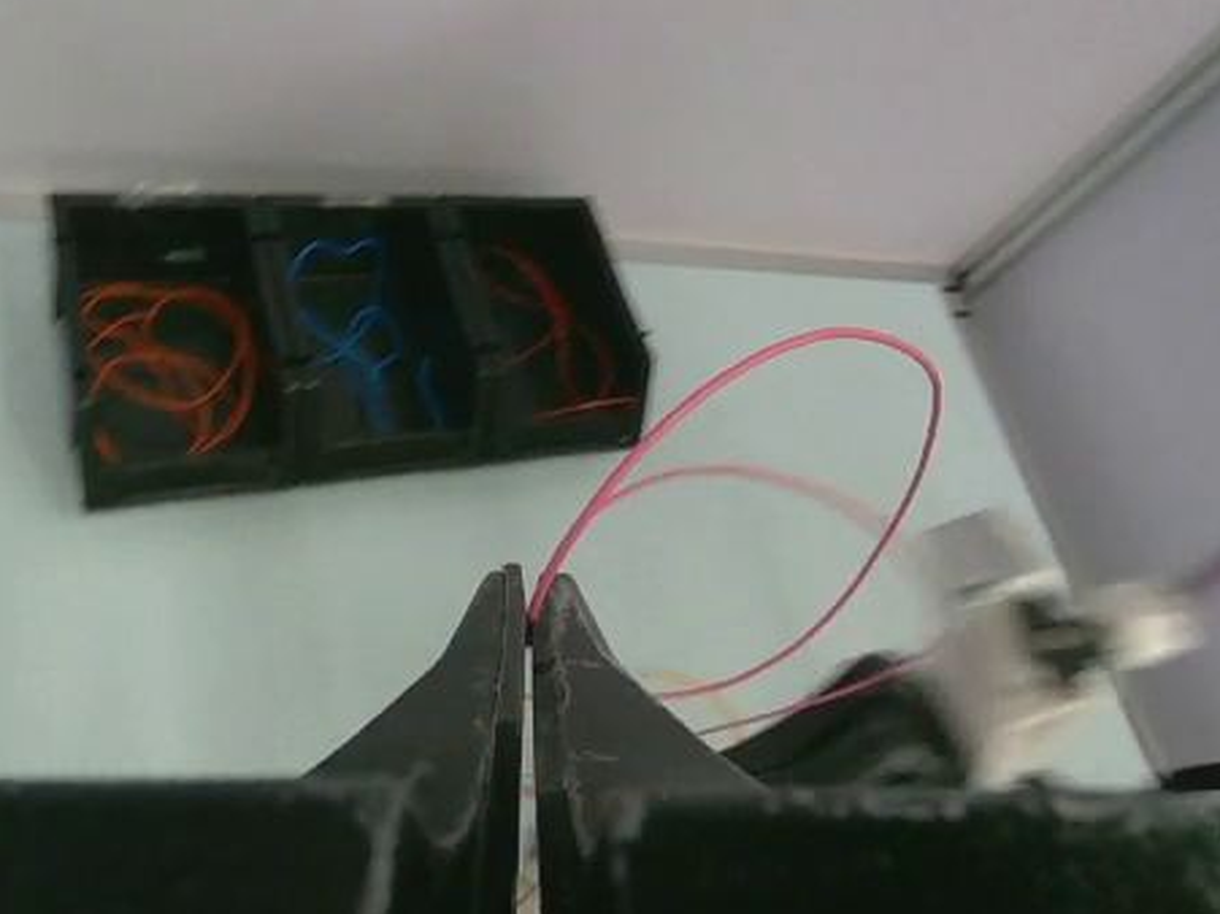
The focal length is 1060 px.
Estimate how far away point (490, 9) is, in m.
0.65
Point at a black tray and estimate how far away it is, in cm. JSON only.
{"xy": [179, 479], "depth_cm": 60.9}
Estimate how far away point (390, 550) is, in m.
0.67
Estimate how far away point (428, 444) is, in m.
0.68
